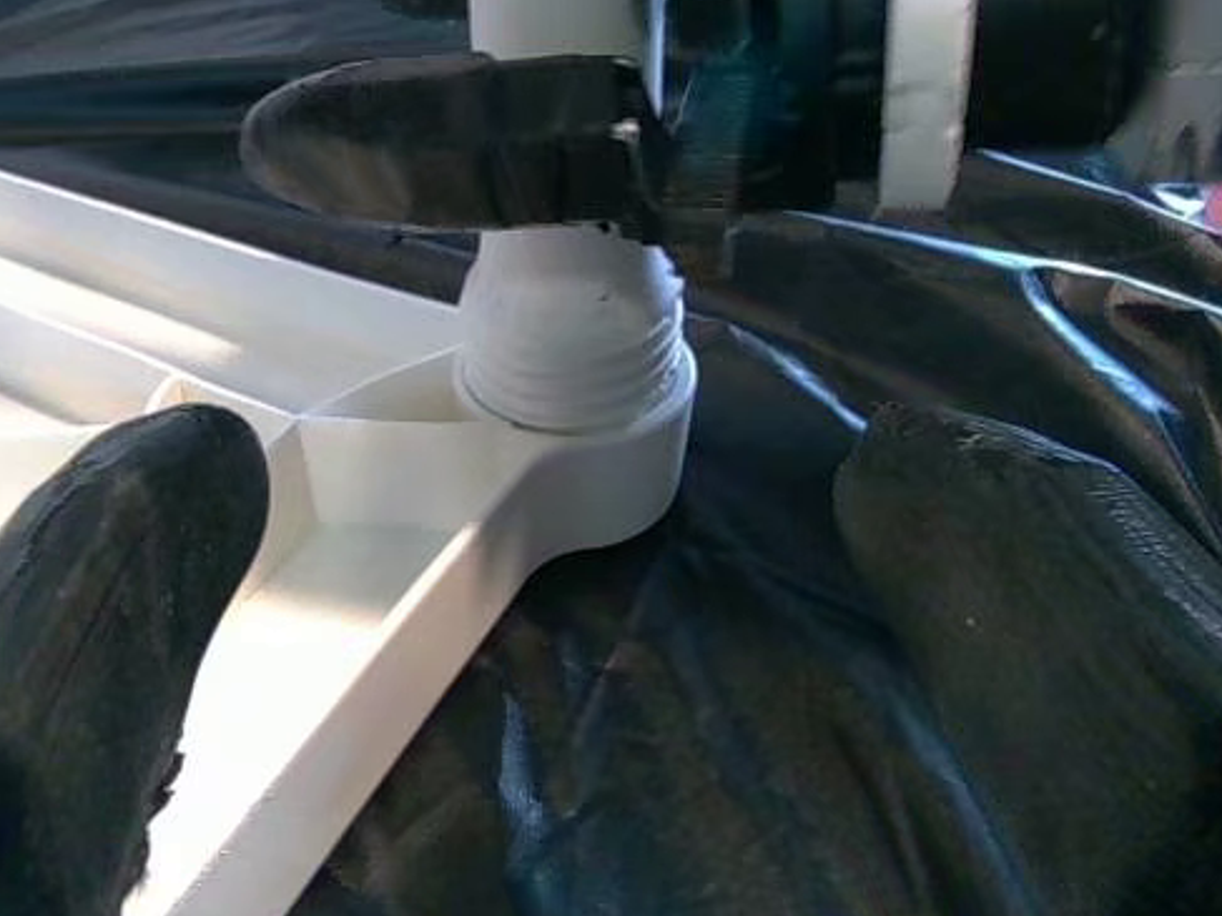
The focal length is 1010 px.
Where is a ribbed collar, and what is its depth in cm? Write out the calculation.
Location: (575, 362)
Opposite edges: (461, 337), (681, 326)
Span in pixels = √((681 − 461)² + (337 − 326)²) = 220 px
True span ≈ 4.7 cm
Depth = focal length × true span / span in pixels = 1010 × 4.7 / 220 = 21.6 cm
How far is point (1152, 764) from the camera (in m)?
0.06
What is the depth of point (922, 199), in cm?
14.7
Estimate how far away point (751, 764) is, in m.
0.17
